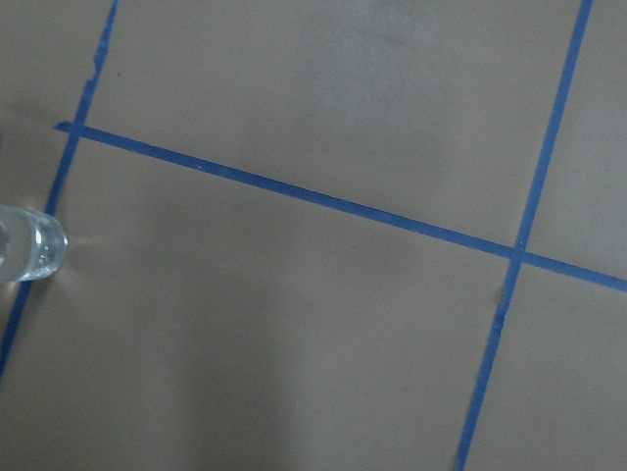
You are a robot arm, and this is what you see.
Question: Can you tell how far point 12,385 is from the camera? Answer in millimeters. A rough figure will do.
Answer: 387 mm.

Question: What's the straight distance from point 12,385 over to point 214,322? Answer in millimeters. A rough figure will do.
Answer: 181 mm.

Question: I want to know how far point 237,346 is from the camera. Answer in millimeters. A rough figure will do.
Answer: 391 mm.

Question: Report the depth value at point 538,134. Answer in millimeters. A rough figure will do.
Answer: 401 mm.

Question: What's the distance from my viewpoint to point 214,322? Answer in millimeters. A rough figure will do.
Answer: 391 mm.

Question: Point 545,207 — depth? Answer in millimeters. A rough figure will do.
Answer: 399 mm.

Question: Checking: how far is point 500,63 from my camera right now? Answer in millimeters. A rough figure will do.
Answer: 402 mm.

